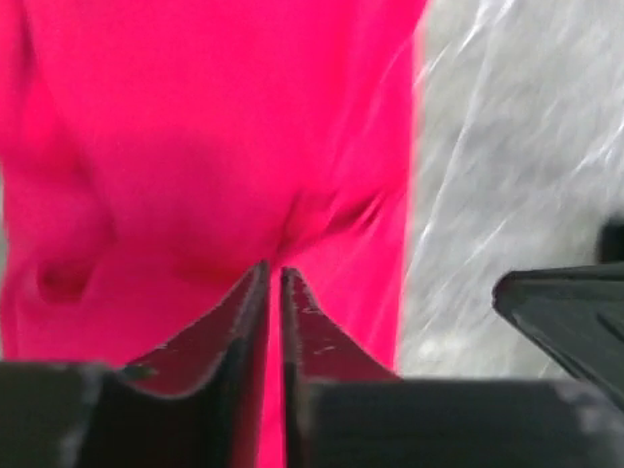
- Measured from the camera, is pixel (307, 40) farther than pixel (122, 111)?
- Yes.
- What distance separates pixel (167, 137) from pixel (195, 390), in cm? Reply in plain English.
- Approximately 17.7 cm.
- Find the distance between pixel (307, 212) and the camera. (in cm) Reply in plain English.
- 27.4 cm, roughly.
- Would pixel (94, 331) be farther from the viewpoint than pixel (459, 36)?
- No.
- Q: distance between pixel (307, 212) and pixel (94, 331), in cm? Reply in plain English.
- It comes to 11.7 cm.
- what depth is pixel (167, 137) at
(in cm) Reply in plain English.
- 22.0 cm or so.
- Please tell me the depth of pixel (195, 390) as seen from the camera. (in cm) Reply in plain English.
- Roughly 6.1 cm from the viewpoint.
